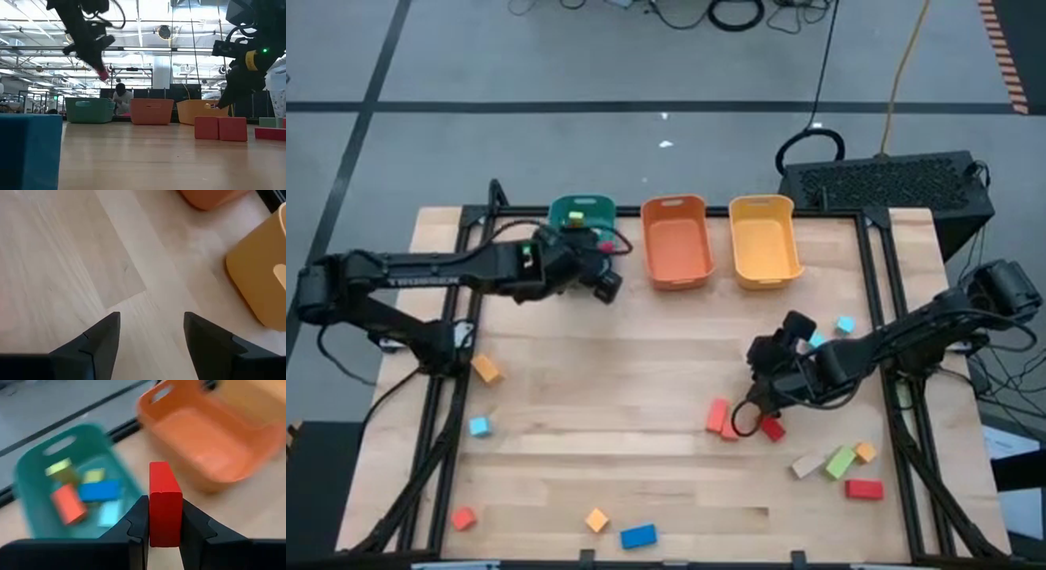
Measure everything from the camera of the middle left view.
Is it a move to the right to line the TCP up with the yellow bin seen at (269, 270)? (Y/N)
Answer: Y.
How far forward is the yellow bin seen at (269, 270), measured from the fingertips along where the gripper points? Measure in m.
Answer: 0.073 m.
